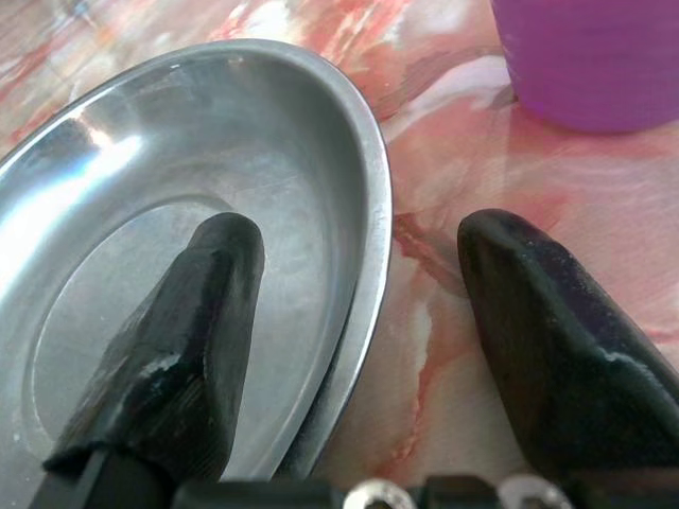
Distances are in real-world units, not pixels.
| Euclidean point (455, 25)–point (163, 329) | 15.6 centimetres. |
| camera-nearest of point (453, 472) and point (215, 122) | Point (453, 472). |
| point-to-point distance point (272, 123)–point (636, 207) | 11.2 centimetres. |
| point (96, 352) camera distance | 14.2 centimetres. |
| depth reading for point (272, 123) | 15.1 centimetres. |
| farther of point (163, 329) and point (636, 207) | Point (636, 207). |
| point (455, 25) camera distance | 16.1 centimetres. |
